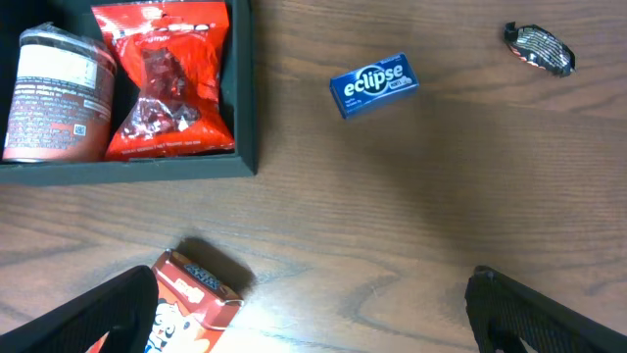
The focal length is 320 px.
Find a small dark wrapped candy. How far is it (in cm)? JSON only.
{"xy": [539, 48], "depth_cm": 31.5}
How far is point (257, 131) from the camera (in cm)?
30.9
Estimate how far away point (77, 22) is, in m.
0.32
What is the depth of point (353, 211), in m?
0.30
